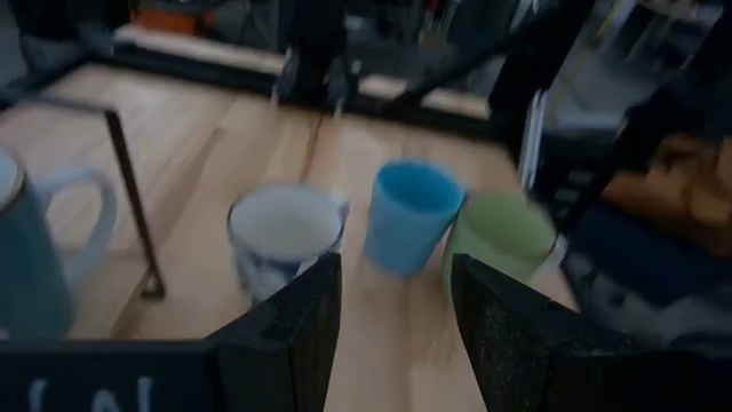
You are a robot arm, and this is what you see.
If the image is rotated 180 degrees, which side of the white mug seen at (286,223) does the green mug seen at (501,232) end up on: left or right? left
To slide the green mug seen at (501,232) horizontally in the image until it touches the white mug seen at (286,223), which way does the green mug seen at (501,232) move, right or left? left
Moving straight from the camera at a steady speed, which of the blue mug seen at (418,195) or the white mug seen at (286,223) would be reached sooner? the white mug
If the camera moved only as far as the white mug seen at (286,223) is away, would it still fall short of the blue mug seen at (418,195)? yes
